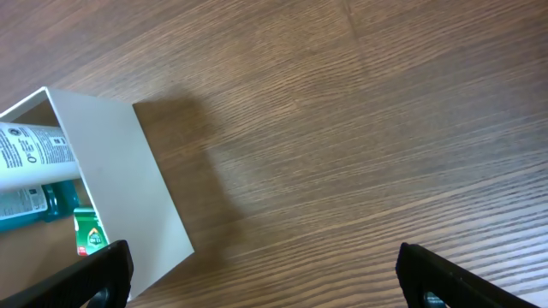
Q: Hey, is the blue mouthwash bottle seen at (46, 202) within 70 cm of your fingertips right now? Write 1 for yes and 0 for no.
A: 1
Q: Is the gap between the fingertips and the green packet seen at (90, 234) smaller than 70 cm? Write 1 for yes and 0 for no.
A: 1
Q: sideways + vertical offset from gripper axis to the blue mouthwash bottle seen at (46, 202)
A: left 24.5 cm and down 10.2 cm
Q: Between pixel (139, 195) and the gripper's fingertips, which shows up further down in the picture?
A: the gripper's fingertips
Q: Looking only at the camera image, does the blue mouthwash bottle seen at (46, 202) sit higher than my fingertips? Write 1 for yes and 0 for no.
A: 1
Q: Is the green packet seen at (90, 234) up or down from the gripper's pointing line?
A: down
